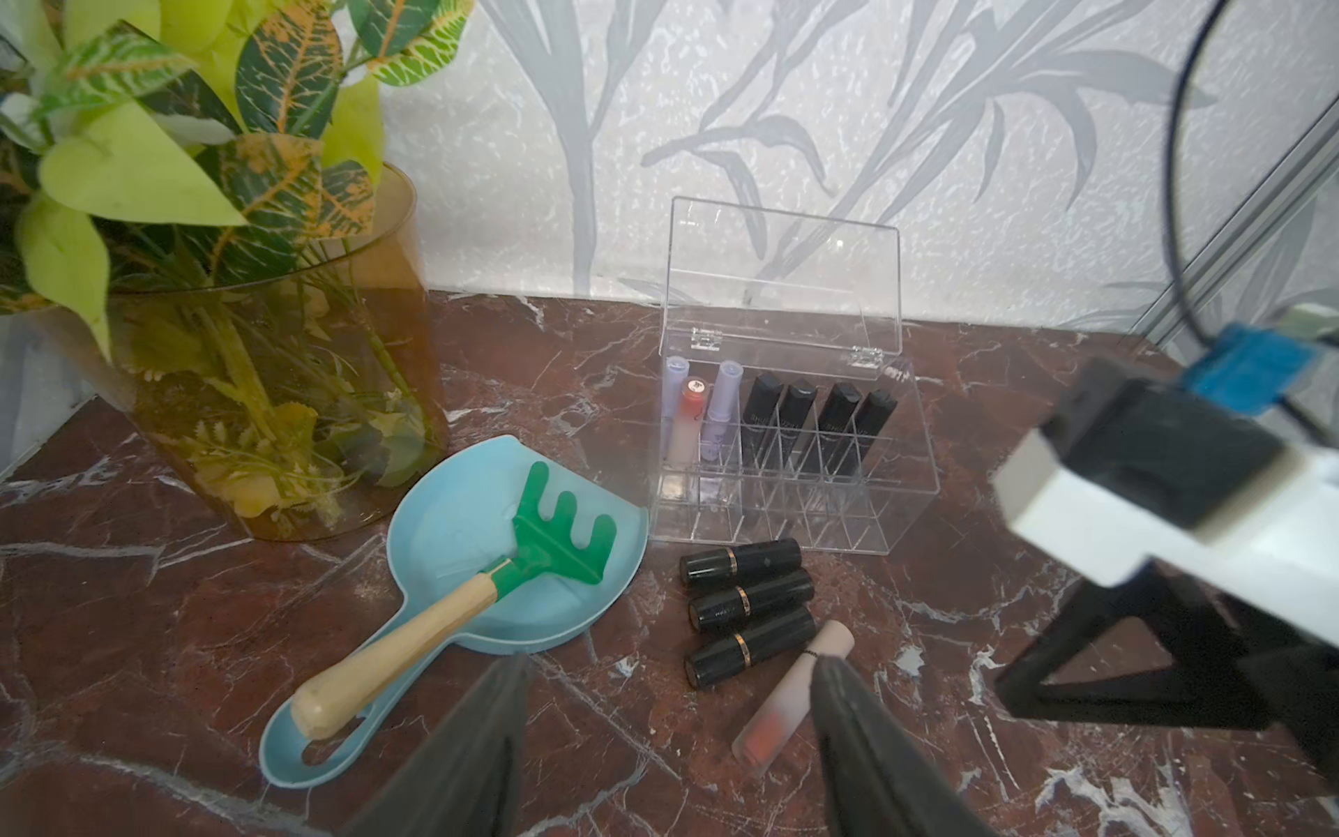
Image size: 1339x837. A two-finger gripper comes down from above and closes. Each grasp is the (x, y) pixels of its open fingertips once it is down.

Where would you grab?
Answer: [[693, 550], [741, 699]]

